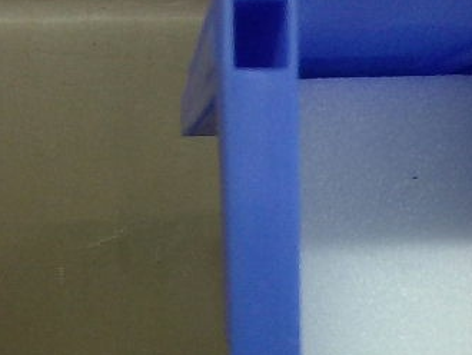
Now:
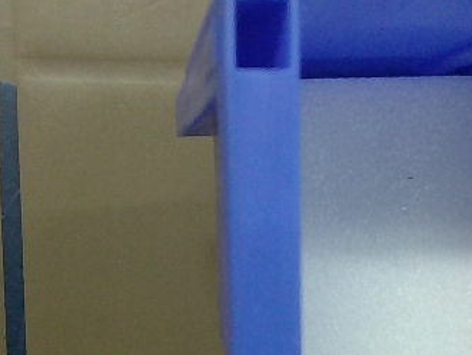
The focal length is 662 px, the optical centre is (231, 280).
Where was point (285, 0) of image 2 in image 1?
moved
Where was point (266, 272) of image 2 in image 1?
moved
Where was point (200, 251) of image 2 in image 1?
[15, 193]
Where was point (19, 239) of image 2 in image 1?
out of view
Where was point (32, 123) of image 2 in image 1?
out of view
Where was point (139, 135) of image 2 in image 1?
out of view
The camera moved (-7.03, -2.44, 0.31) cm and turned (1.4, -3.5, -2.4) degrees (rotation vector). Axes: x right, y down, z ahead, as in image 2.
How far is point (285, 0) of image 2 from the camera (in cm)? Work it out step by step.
In image 1: it moved, so can't triangulate
Depth by eye ~ 9.4 cm
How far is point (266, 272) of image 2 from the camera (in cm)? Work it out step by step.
In image 1: it moved, so can't triangulate
Depth by eye ~ 9.9 cm
